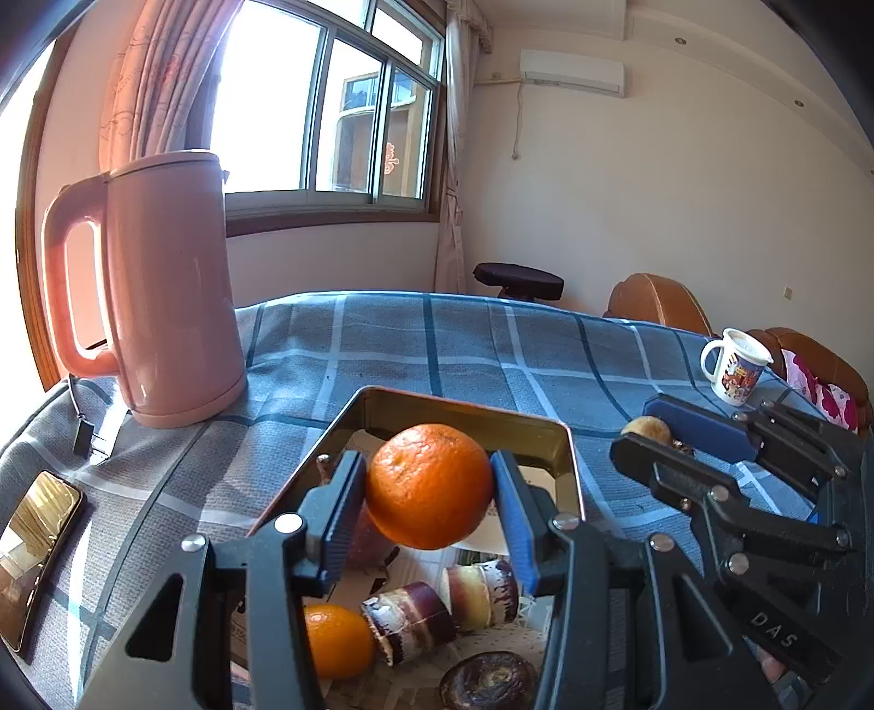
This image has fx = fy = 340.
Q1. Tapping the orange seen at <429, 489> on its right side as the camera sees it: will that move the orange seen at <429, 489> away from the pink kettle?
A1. no

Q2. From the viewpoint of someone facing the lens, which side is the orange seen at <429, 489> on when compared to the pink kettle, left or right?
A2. left

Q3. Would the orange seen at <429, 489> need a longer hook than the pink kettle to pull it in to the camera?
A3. no

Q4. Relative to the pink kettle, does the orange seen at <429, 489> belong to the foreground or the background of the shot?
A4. the foreground

